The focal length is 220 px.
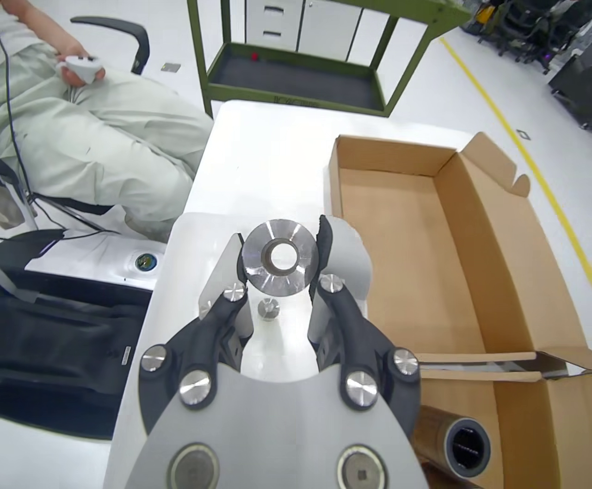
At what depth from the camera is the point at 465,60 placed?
7.434ft

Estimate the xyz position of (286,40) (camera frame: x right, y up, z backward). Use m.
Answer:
(-0.032, 1.320, -1.450)

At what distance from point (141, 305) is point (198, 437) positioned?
2.311 feet

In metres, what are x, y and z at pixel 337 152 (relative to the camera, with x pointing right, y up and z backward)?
(0.081, 0.143, -0.380)

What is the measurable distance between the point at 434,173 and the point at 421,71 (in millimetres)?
2276

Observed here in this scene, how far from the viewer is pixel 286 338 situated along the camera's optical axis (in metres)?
0.276

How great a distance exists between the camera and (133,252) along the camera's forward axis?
21.41 inches

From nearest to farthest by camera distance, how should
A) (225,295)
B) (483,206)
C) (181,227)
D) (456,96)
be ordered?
(225,295) → (181,227) → (483,206) → (456,96)

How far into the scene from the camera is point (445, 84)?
1.887 m

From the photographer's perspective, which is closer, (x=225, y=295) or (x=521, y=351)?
(x=225, y=295)

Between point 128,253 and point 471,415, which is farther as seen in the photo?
point 128,253

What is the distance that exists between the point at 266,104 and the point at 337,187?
0.298 meters

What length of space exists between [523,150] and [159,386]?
2491mm

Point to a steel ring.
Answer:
[258,273]

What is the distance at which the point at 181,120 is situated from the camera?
0.547 m

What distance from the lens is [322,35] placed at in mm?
1428

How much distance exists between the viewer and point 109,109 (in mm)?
492

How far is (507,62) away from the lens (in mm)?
2530
